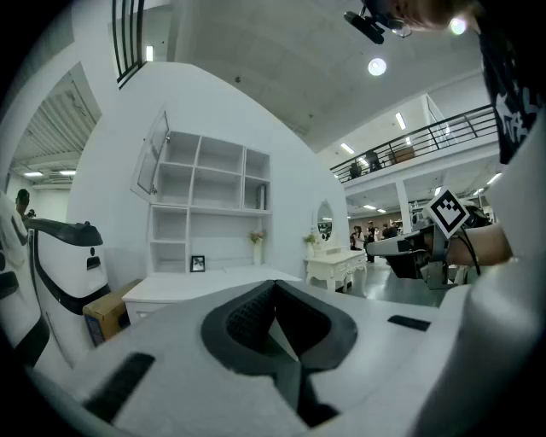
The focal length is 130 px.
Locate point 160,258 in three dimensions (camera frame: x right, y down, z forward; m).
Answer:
(-0.948, 0.343, 0.858)

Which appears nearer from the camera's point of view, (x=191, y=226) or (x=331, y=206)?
(x=191, y=226)

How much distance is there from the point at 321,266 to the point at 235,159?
62.24 inches

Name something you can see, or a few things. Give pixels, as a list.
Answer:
- cabinet door (154, 160)

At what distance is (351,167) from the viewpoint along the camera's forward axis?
4.507 m

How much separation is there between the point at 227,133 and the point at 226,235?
116.5 centimetres

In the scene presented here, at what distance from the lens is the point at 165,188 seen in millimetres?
941

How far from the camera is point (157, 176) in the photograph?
747 mm

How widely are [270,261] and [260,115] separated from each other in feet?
6.555

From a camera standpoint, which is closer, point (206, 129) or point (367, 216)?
point (206, 129)

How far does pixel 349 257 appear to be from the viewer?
146.4 cm

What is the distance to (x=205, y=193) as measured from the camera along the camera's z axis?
1.133 metres

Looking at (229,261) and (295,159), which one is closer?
(229,261)

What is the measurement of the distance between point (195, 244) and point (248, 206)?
643mm

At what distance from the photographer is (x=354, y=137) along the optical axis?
4577 millimetres

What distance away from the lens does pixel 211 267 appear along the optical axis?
3.519 ft

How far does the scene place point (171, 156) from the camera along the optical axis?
97.8 cm

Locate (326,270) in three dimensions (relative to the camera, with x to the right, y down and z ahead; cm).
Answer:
(60.8, 61.2, 135.3)
